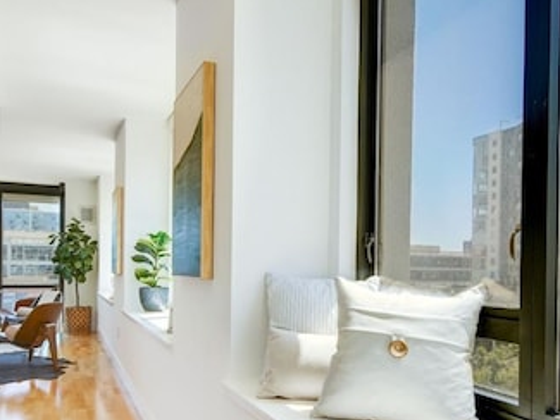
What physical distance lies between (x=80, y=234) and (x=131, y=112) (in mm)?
3832

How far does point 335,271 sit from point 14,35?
8.86 feet

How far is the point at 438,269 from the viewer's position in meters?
1.70

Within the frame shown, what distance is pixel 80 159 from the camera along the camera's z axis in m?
7.17

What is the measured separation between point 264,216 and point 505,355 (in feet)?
3.26

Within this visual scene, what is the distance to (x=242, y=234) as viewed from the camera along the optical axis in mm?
1996

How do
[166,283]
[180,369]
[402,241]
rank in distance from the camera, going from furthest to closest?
1. [166,283]
2. [180,369]
3. [402,241]

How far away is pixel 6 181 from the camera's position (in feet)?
28.9

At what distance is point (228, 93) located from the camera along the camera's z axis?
6.85 ft

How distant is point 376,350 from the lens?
1411mm

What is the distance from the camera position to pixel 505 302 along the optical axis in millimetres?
1433

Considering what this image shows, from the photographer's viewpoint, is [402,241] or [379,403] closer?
[379,403]

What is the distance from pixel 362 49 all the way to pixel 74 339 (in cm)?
685

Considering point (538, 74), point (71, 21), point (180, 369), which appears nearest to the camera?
point (538, 74)

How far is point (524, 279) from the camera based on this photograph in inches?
52.4

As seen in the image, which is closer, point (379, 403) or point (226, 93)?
point (379, 403)

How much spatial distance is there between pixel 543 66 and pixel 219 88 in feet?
4.10

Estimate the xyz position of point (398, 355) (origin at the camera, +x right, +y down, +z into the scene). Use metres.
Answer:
(0.32, 0.39, 1.39)

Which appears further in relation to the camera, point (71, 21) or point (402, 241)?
point (71, 21)

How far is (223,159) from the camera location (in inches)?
84.2

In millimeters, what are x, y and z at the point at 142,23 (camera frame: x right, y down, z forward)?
(-823, -1103, 3317)

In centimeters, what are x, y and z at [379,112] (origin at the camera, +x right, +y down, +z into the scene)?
(38, -37, 207)

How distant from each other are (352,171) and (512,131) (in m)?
0.73
